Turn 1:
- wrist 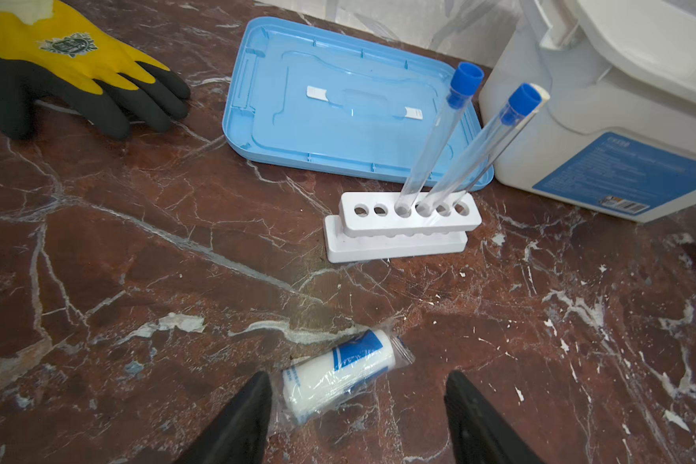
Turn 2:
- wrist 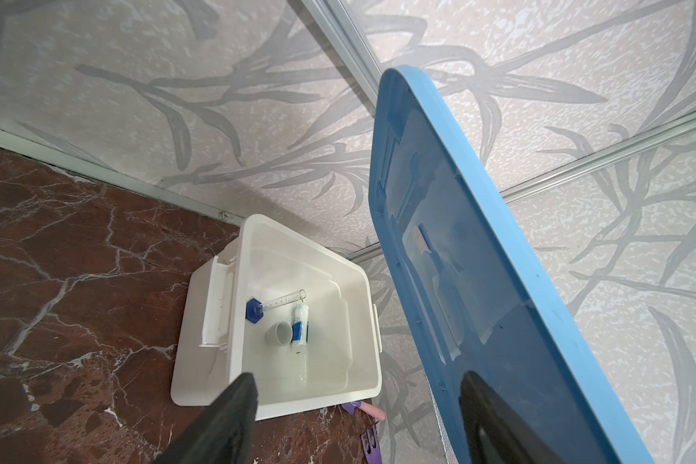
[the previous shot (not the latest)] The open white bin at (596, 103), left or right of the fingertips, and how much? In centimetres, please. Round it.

23 to the right

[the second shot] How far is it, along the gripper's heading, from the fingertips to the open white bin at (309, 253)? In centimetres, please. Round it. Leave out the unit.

36

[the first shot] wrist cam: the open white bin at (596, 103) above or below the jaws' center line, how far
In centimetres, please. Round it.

8 up

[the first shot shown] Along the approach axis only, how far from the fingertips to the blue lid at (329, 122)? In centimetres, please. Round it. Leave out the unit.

30

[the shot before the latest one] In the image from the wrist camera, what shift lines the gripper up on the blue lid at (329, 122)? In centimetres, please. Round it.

3 to the left and 6 up

